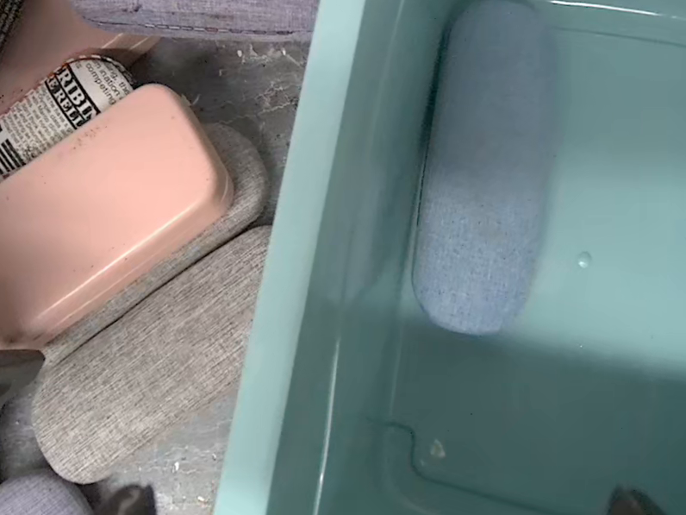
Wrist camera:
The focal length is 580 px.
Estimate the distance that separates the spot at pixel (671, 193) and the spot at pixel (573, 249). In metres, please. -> 0.058
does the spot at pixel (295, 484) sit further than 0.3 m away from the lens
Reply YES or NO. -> NO.
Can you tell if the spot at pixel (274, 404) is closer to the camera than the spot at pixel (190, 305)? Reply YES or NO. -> YES.
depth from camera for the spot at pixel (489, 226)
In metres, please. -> 0.272
